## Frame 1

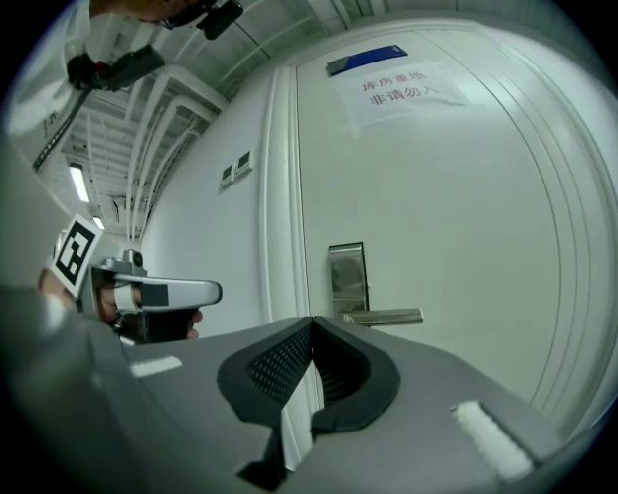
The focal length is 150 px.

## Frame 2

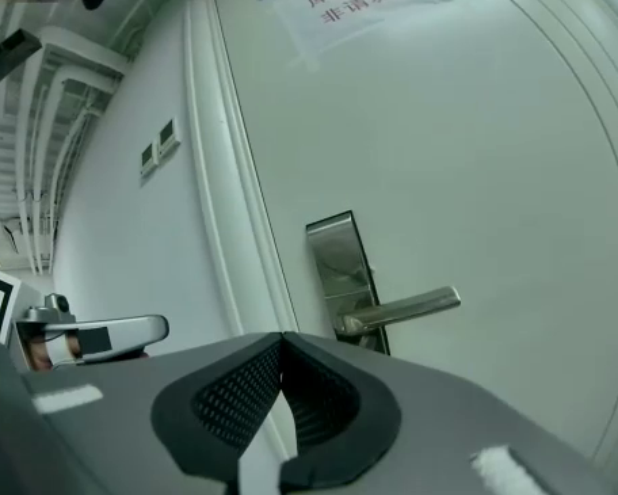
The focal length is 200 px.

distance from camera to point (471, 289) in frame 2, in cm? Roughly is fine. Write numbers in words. Twenty-two centimetres
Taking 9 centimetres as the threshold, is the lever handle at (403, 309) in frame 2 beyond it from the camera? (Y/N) Y
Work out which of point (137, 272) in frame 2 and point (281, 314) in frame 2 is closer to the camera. Point (281, 314) in frame 2
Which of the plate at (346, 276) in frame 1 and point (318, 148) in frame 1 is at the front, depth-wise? The plate at (346, 276) in frame 1
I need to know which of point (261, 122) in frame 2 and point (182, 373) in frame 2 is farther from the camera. Point (261, 122) in frame 2
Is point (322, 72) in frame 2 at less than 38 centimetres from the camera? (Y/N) Y
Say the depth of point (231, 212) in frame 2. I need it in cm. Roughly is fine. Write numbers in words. Thirty-three centimetres
